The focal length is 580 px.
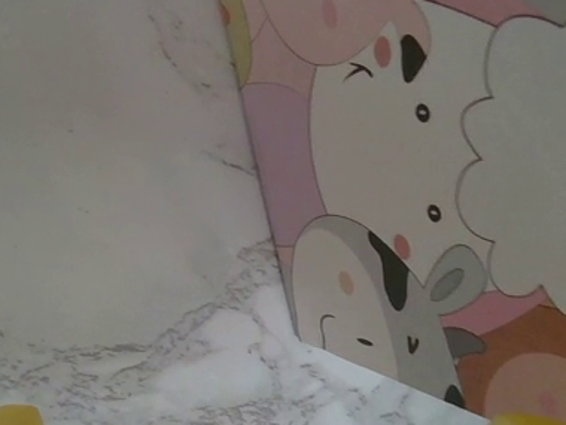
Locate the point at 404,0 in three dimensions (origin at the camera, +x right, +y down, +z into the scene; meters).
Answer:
(0.021, -0.036, 0.103)

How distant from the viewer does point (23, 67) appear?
0.12 meters

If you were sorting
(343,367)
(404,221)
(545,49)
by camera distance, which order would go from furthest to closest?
1. (343,367)
2. (404,221)
3. (545,49)

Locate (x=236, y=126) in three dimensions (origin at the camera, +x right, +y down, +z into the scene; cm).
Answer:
(-1.2, -2.2, 15.1)

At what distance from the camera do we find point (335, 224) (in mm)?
138

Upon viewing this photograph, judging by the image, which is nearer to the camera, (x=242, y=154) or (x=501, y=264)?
(x=501, y=264)

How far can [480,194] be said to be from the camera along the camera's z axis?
10.1 cm

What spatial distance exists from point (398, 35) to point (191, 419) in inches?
4.19

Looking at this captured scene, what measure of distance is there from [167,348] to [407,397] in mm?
93

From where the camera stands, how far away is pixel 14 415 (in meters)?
0.08

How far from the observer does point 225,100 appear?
0.489 feet

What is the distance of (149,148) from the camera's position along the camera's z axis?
0.14 m

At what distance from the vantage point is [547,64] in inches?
3.31

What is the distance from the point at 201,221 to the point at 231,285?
0.02 m

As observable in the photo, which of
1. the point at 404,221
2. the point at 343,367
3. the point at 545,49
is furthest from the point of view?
the point at 343,367

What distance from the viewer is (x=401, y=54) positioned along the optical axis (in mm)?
107

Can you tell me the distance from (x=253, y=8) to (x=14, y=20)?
5.2 centimetres

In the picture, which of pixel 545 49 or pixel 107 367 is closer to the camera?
pixel 545 49

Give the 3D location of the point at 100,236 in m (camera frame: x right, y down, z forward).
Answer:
(-0.042, 0.006, 0.133)

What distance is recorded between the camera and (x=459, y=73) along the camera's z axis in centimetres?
9.7

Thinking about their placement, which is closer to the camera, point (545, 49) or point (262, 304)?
point (545, 49)

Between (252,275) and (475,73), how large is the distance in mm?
83

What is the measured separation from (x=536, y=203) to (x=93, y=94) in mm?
94
